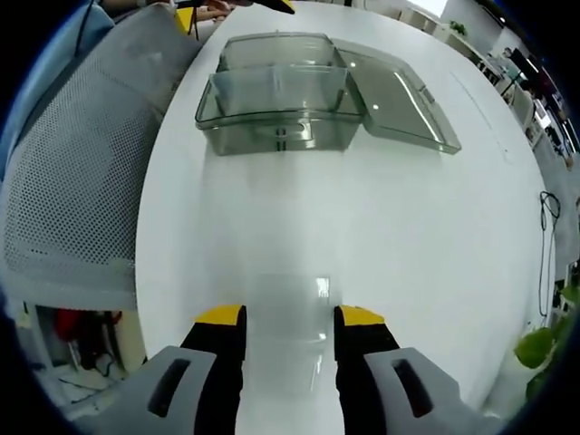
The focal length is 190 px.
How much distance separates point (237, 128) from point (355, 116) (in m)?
0.076

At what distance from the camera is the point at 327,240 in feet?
0.433

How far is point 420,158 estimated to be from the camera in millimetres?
152

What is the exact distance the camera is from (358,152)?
0.150m

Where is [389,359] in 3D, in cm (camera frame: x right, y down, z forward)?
(3.5, 4.9, 4.9)

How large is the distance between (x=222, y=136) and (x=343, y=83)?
0.352 ft

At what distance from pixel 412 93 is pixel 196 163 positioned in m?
0.236

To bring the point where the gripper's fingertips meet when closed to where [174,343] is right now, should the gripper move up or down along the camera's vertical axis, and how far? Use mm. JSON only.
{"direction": "down", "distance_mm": 36}

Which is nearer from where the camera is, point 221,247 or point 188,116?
point 221,247

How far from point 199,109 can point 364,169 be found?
0.442 ft

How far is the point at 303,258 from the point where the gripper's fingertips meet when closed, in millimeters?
37

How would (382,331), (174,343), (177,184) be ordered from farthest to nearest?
(177,184), (174,343), (382,331)

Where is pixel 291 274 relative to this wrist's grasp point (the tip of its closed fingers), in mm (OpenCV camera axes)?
(-4, -26, 1)

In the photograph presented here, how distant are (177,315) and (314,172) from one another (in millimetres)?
156

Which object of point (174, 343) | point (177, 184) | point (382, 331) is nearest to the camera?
point (382, 331)

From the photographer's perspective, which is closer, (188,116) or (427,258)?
(427,258)

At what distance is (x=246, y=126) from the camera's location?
0.359 feet

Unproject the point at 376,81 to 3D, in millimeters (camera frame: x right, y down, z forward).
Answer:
(89, -146, 144)

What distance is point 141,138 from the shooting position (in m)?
0.173

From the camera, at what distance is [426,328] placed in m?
0.113

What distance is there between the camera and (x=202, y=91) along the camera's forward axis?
171mm

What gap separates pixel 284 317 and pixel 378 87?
0.720 ft

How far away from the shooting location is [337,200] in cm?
13.9

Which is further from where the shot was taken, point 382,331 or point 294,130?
point 294,130

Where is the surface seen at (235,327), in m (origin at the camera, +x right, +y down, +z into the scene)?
(-0.028, 0.053, 0.083)

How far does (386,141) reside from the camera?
0.507 ft

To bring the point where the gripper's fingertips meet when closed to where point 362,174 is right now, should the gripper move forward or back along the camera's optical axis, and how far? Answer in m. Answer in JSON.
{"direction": "forward", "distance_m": 0.020}
